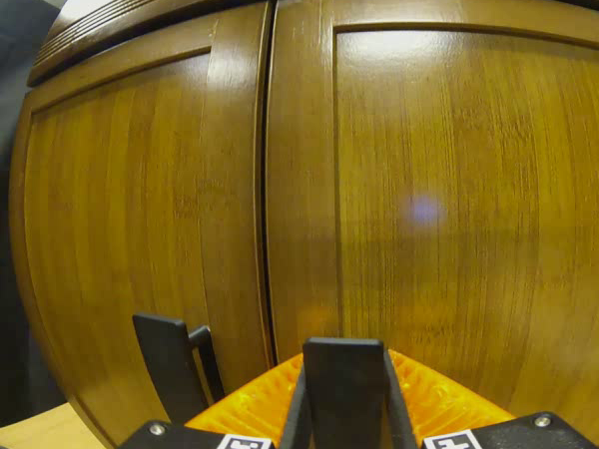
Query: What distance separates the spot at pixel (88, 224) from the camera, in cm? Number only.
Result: 19.2
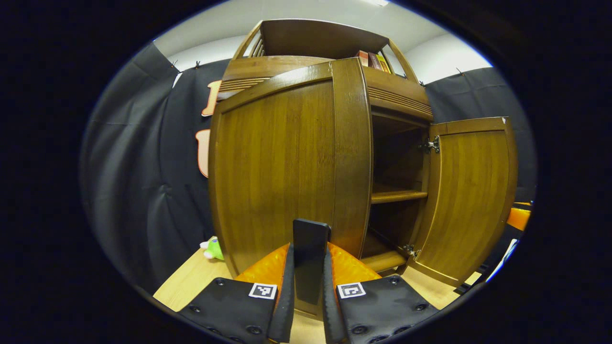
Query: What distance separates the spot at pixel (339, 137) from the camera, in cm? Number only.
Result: 14.6
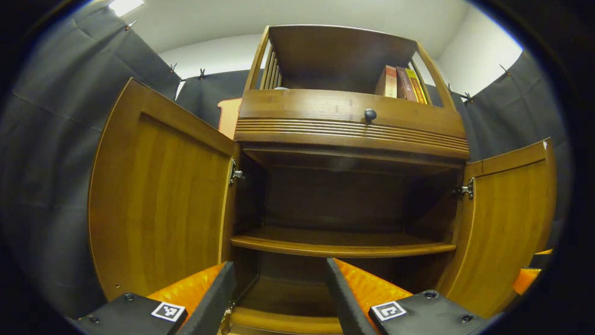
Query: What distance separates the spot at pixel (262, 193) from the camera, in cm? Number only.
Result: 64.3
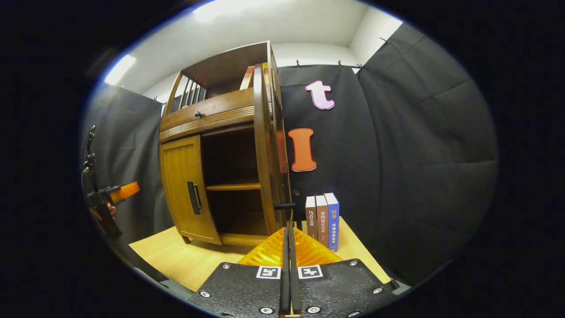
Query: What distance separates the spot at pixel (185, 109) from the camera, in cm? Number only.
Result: 47.0
